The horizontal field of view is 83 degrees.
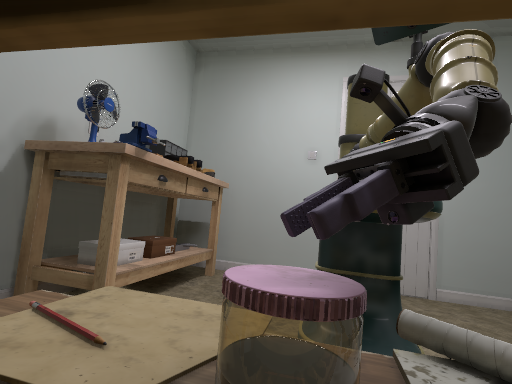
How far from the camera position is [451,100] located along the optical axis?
0.888 feet

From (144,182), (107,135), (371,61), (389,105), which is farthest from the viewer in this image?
(371,61)

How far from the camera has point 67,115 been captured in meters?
1.780

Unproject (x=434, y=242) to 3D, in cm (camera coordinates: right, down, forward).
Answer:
(157.9, 44.7, 256.0)

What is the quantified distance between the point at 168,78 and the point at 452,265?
10.230 ft

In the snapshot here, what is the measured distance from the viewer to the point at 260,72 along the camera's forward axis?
312.9 cm

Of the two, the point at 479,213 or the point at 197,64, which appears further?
the point at 197,64

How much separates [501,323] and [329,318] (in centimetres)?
259.9

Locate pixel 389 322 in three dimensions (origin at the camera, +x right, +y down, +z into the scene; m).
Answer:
(0.394, 0.385, 0.853)

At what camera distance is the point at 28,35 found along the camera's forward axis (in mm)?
70

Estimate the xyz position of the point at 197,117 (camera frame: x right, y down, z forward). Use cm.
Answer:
(-65.8, -83.8, 325.5)

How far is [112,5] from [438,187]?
219 millimetres

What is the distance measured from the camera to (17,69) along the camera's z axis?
1.484 meters

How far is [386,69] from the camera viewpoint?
2.820m

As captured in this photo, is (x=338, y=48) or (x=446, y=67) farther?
(x=338, y=48)

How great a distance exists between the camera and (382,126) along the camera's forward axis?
0.729 m

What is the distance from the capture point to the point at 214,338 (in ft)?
1.114

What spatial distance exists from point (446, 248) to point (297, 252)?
1.307m

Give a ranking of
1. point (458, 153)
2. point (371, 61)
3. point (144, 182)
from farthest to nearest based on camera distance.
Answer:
point (371, 61) > point (144, 182) > point (458, 153)

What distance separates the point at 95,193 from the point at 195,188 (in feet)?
2.273

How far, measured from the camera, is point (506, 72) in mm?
2572

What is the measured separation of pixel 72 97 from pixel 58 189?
1.900 feet

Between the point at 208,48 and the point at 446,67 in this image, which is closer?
the point at 446,67
